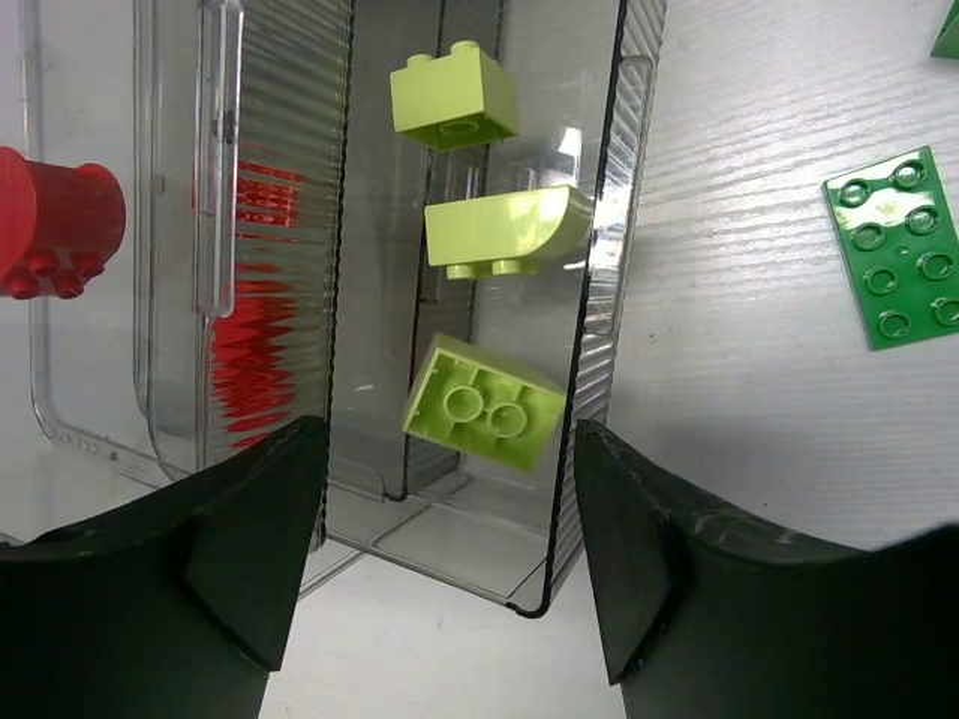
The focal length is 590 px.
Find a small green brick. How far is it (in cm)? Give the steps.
Position in the image: (890, 210)
Edge pixels: (876, 166), (928, 339)
Size in the image = √((928 - 876)² + (339 - 166)²) = 181 px
Real size ≈ 6.3 cm
Distance = focal length · real size / size in the image = 590 · 6.3 / 181 = 20.5 cm
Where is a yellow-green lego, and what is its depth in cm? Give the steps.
Position in the image: (454, 101)
Edge pixels: (393, 109), (514, 83)
Size in the image = √((514 - 393)² + (109 - 83)²) = 124 px
Real size ≈ 4.1 cm
Distance = focal length · real size / size in the image = 590 · 4.1 / 124 = 19.5 cm
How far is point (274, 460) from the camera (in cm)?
11.5
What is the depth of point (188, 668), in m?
0.08
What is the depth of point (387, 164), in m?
0.20
